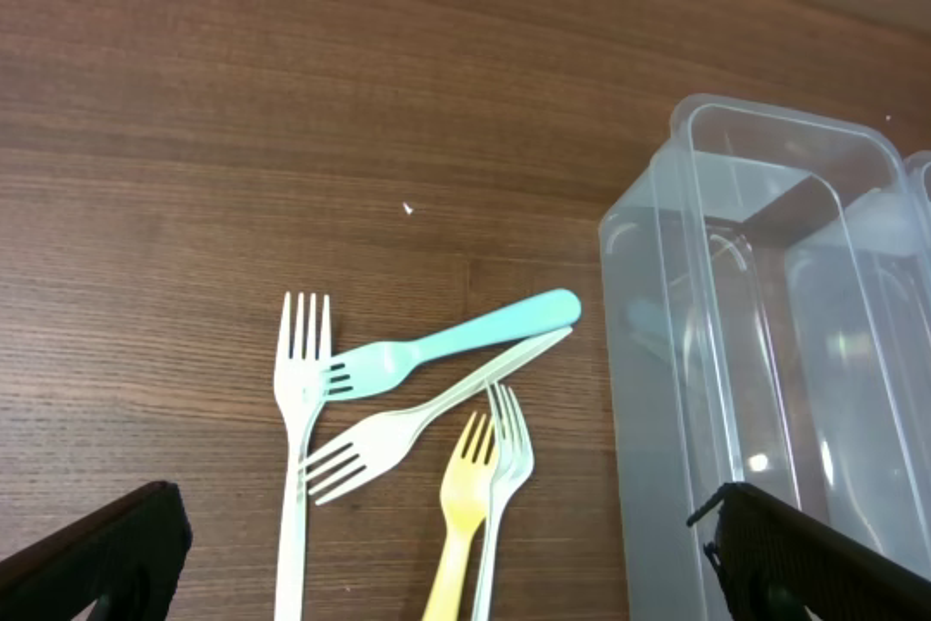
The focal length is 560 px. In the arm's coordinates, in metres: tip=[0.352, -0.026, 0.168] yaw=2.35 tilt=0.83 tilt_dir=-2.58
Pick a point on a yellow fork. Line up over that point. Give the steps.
Yellow fork: at (466, 482)
Going straight down, the gripper lands at: (358, 512)
Error right in the image ≈ 0.051 m
Error up in the image ≈ 0.014 m
Image right, in the arm's axes = (cos(yaw), sin(yaw)) = (cos(2.35), sin(2.35)) = (-0.703, 0.711)
Image up, in the arm's axes = (-sin(yaw), cos(yaw)) = (-0.711, -0.703)
Move = error right * image right + error up * image up = 0.051 * (-0.703, 0.711) + 0.014 * (-0.711, -0.703) = (-0.046, 0.026) m
Goal = tip + move = (0.352, -0.026) + (-0.046, 0.026) = (0.306, 0.000) m
Distance to move = sqrt((-0.046)^2 + 0.026^2) = 0.053 m
Lined up before moving (within 0.02 m)? 0.053 >= 0.02, so no
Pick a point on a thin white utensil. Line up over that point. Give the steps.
Thin white utensil: at (368, 449)
Going straight down, the gripper lands at: (358, 512)
Error right in the image ≈ 0.002 m
Error up in the image ≈ 0.029 m
Image right, in the arm's axes = (cos(yaw), sin(yaw)) = (cos(2.35), sin(2.35)) = (-0.703, 0.711)
Image up, in the arm's axes = (-sin(yaw), cos(yaw)) = (-0.711, -0.703)
Move = error right * image right + error up * image up = 0.002 * (-0.703, 0.711) + 0.029 * (-0.711, -0.703) = (-0.022, -0.019) m
Goal = tip + move = (0.352, -0.026) + (-0.022, -0.019) = (0.330, -0.045) m
Distance to move = sqrt((-0.022)^2 + (-0.019)^2) = 0.029 m
Lined up before moving (within 0.02 m)? 0.029 >= 0.02, so no
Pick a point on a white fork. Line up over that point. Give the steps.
White fork: at (299, 382)
Going straight down, the gripper lands at: (358, 512)
Error right in the image ≈ -0.033 m
Error up in the image ≈ 0.059 m
Image right, in the arm's axes = (cos(yaw), sin(yaw)) = (cos(2.35), sin(2.35)) = (-0.703, 0.711)
Image up, in the arm's axes = (-sin(yaw), cos(yaw)) = (-0.711, -0.703)
Move = error right * image right + error up * image up = -0.033 * (-0.703, 0.711) + 0.059 * (-0.711, -0.703) = (-0.019, -0.065) m
Goal = tip + move = (0.352, -0.026) + (-0.019, -0.065) = (0.333, -0.091) m
Distance to move = sqrt((-0.019)^2 + (-0.065)^2) = 0.068 m
Lined up before moving (within 0.02 m)? 0.068 >= 0.02, so no
